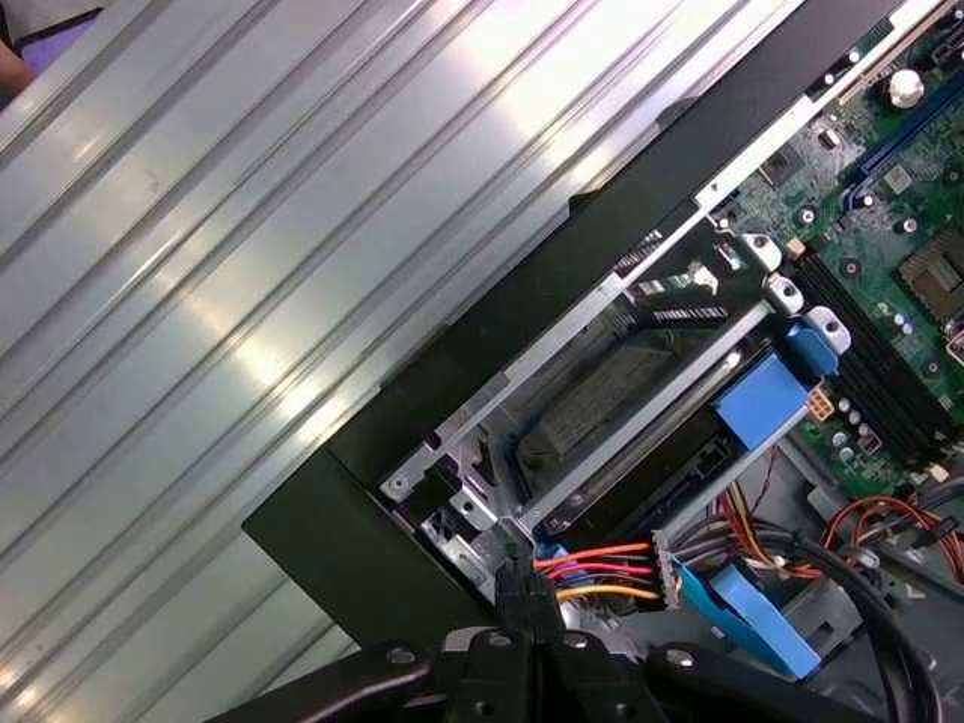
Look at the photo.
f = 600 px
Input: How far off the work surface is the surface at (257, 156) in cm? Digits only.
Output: 0.0
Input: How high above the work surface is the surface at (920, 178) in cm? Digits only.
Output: 1.7
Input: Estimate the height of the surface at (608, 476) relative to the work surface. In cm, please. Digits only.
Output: 15.6
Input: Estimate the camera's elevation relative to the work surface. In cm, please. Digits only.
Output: 35.6
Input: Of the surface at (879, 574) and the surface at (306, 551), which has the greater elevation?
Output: surface at (306, 551)
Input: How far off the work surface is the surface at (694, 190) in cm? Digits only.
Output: 18.0
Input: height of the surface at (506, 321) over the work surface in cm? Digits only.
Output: 18.0
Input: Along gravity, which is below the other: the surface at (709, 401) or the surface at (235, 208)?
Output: surface at (235, 208)
